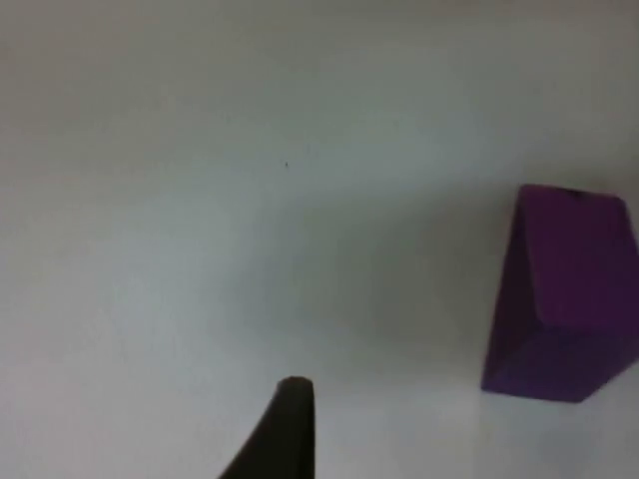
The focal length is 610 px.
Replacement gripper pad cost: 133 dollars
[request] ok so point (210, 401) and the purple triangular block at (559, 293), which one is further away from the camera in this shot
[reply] point (210, 401)
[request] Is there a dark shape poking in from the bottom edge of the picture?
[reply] Yes, a dark shape comes in from the bottom edge.
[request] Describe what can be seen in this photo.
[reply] A purple block stands on a plain, pale surface at the right side of the view. A black shape, likely part of the gripper, comes in from the bottom edge. The rest of the surface is mostly empty, with soft shadows and a tiny dark speck.
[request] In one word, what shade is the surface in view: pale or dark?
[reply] Pale
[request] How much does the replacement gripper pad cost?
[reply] 133 dollars
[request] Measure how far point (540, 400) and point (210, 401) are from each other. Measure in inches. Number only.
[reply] 3.8
